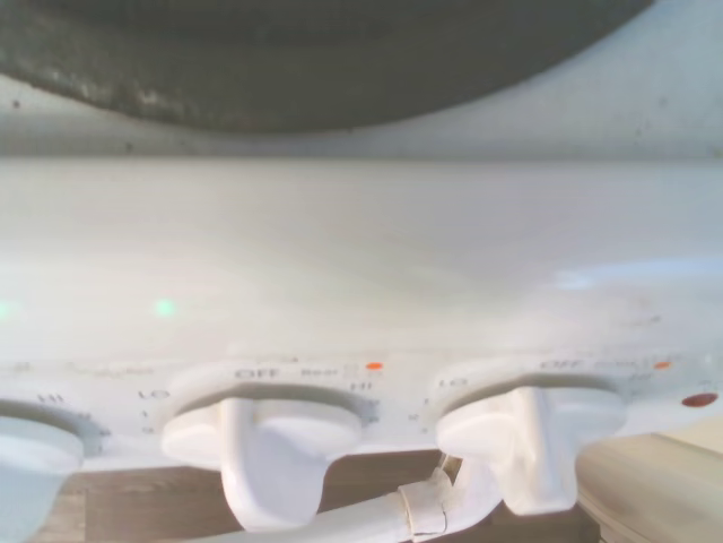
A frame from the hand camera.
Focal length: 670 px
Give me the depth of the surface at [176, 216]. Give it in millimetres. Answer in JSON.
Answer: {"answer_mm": 115}
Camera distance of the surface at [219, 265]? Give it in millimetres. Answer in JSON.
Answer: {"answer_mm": 118}
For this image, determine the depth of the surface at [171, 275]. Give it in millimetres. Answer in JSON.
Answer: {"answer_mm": 118}
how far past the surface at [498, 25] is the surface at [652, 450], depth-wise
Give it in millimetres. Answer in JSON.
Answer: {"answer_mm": 265}
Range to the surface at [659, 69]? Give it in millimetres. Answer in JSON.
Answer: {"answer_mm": 138}
